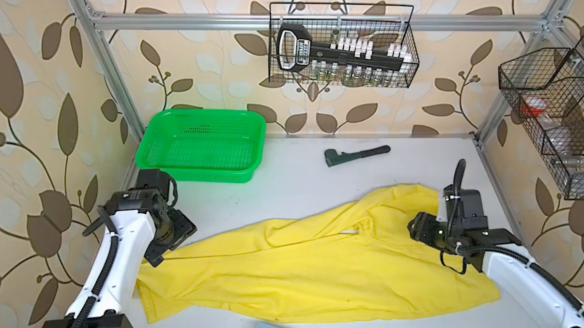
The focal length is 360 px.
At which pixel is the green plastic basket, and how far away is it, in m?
(184, 145), 1.205 m
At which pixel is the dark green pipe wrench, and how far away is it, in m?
(332, 157), 1.156 m
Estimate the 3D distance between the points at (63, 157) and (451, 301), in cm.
100.7
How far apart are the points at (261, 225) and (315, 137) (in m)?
0.417
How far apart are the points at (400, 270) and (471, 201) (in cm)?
31.9
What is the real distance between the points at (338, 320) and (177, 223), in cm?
43.3
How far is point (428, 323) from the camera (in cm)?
85.4
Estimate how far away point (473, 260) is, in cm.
62.6
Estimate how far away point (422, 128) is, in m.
1.243
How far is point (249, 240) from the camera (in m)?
0.960
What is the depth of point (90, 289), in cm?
45.0
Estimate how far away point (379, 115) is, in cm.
120.2
